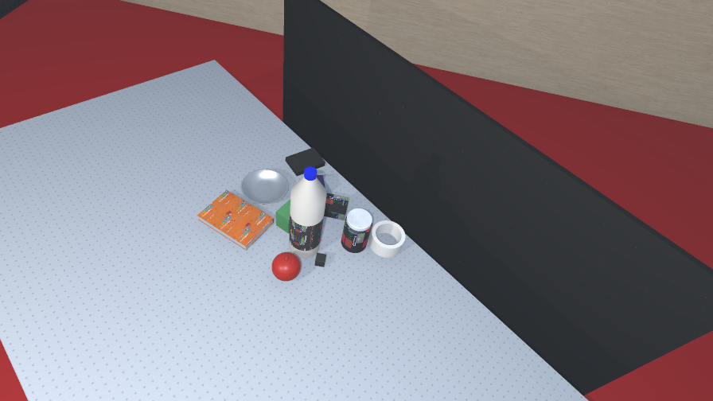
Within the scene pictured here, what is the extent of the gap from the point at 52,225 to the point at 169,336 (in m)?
0.476

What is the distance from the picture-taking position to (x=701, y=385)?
2027 mm

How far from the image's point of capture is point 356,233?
1138 mm

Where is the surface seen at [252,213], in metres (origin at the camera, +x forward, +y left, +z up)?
(1.231, 0.303, -0.038)

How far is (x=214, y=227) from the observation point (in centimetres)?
119.6

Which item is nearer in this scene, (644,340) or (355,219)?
(355,219)

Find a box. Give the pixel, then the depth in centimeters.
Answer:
(336, 206), 128.2 centimeters

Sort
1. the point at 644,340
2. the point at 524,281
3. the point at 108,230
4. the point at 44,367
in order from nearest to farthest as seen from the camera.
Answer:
the point at 44,367, the point at 108,230, the point at 644,340, the point at 524,281

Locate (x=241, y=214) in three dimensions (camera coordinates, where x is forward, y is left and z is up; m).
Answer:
(1.224, 0.334, -0.040)

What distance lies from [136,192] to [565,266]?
134.3 cm

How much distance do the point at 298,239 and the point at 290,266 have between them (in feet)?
0.243

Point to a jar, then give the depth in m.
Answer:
[356, 230], 1.132 m

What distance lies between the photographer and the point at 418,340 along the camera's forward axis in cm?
107.9

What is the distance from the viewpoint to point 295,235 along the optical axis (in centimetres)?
111.1

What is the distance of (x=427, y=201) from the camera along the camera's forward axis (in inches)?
66.92

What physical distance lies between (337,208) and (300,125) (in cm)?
100.0

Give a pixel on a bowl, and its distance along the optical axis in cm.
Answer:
[264, 186], 132.4 cm

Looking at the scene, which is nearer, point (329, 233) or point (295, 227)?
point (295, 227)

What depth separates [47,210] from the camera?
1165 mm

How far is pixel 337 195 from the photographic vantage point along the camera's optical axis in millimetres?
1311
